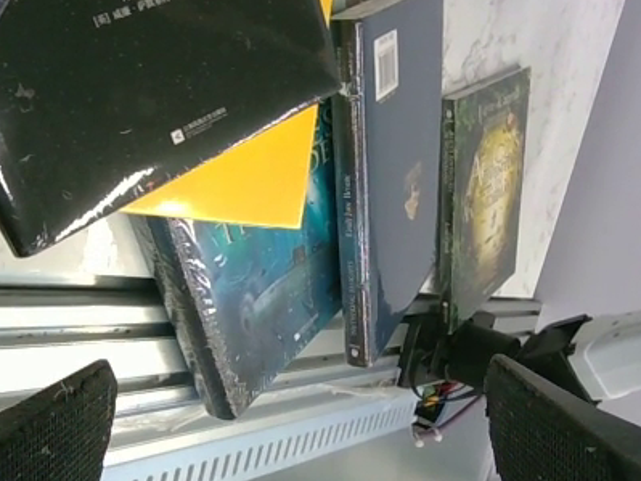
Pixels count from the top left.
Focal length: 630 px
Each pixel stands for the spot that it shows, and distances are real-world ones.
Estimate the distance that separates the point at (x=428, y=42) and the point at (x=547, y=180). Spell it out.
Forty-one centimetres
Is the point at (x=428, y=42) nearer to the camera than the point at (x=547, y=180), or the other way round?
The point at (x=428, y=42)
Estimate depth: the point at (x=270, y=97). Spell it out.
Twenty-six centimetres
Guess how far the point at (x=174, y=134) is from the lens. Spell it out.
Twenty-three centimetres
